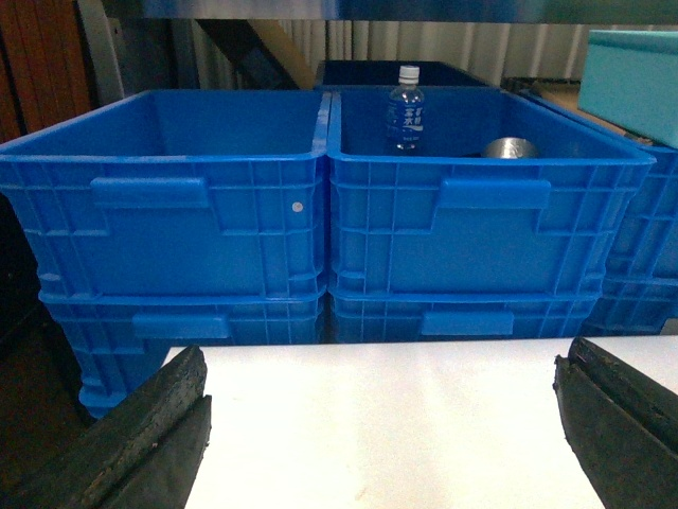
[INFO] the crate at pixel (167, 191) distance from fingertips: 347 mm.
